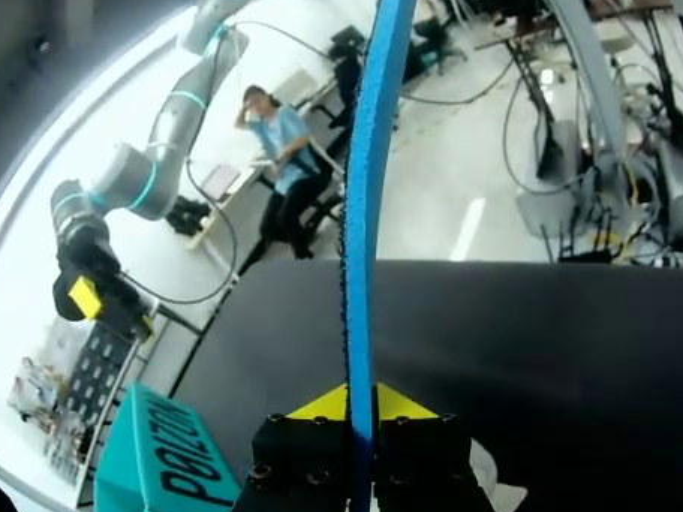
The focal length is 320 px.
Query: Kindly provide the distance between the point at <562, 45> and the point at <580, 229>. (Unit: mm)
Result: about 2454 mm
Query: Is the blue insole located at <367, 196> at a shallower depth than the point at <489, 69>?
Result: yes
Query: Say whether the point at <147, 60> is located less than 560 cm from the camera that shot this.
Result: yes
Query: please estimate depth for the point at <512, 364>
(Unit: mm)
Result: about 229 mm
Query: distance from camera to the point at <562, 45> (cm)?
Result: about 187.8 cm
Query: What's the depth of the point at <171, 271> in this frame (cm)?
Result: about 266.1 cm
